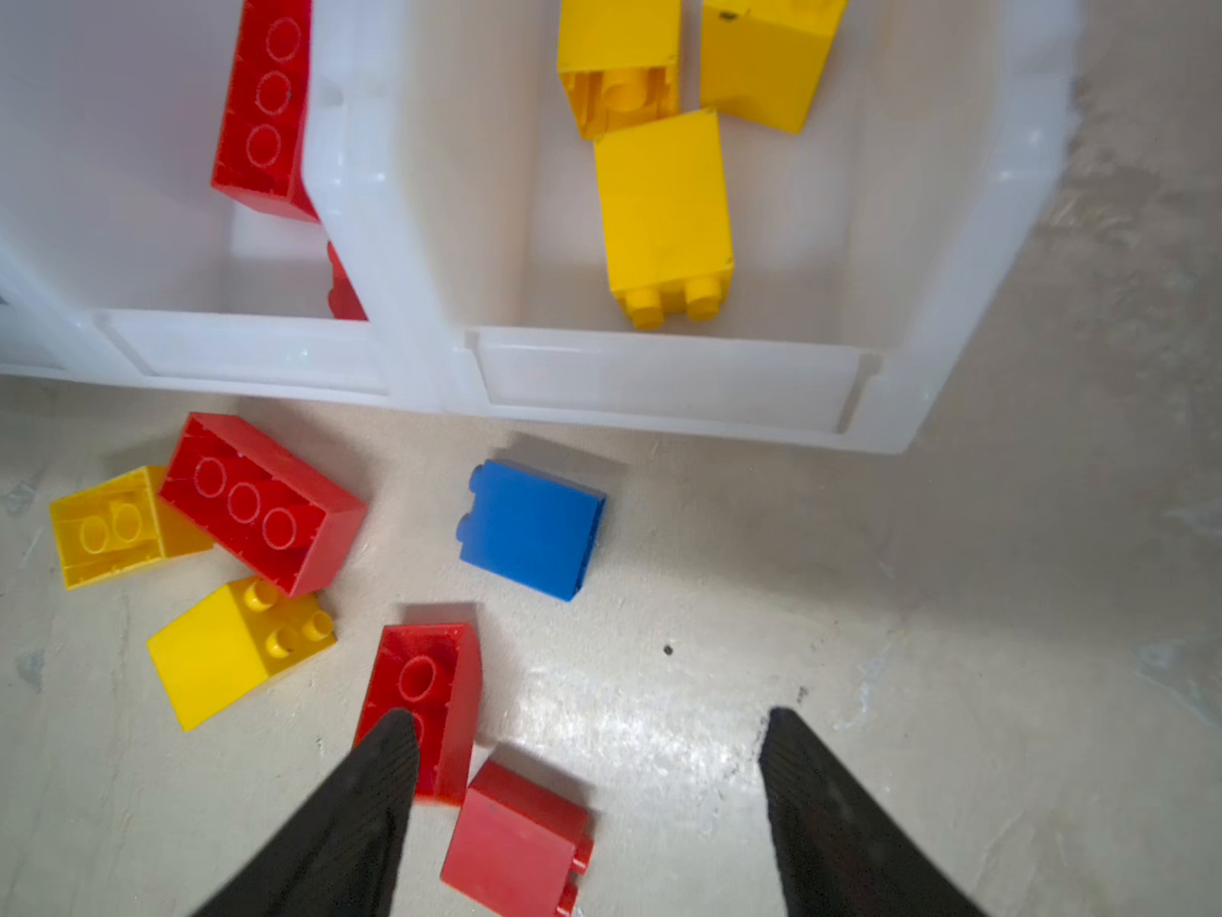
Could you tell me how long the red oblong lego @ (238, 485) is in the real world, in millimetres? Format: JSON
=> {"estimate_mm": 69}
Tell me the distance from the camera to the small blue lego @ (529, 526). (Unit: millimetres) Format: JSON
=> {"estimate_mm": 161}
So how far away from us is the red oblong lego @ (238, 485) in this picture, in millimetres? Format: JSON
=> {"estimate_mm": 177}
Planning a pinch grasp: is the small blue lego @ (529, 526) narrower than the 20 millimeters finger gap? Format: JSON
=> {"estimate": false}
